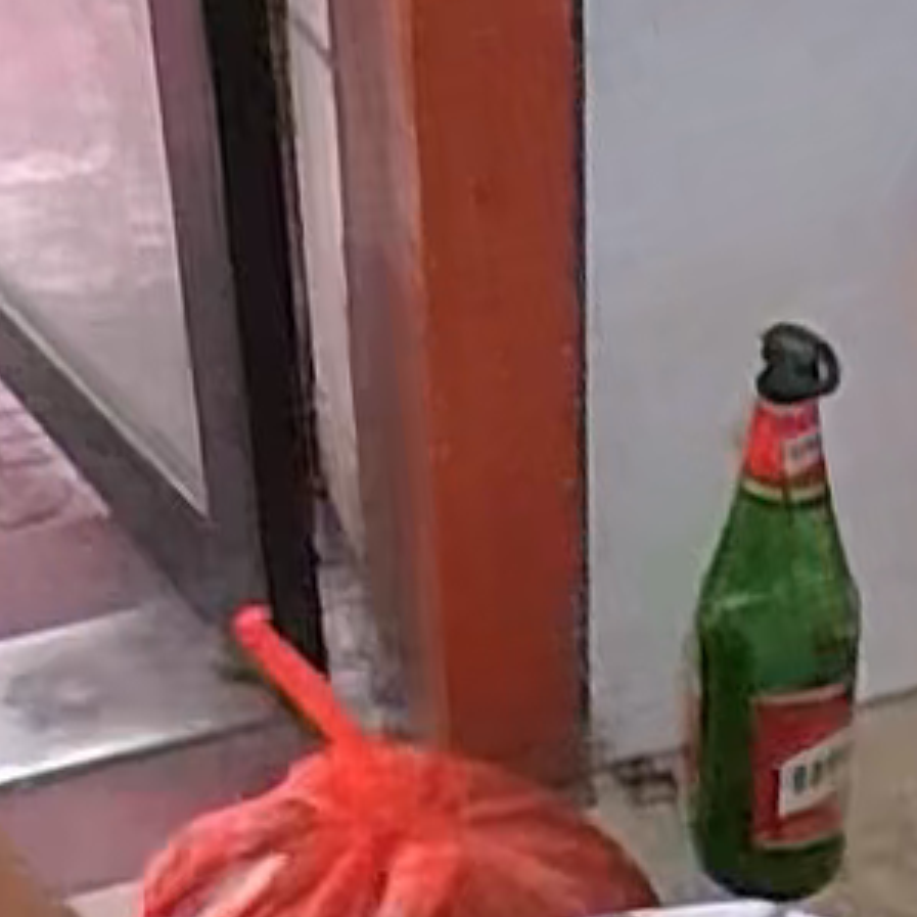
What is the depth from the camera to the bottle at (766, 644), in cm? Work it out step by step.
Opposite edges: (788, 321), (770, 898)
Real size across the view ≈ 26.1 cm
Size in the image = √((788 − 770)² + (898 − 321)²) = 577 px
Focal length ≈ 2040 px
Depth = focal length × real size / size in the image = 2040 × 26.1 / 577 = 92.3 cm
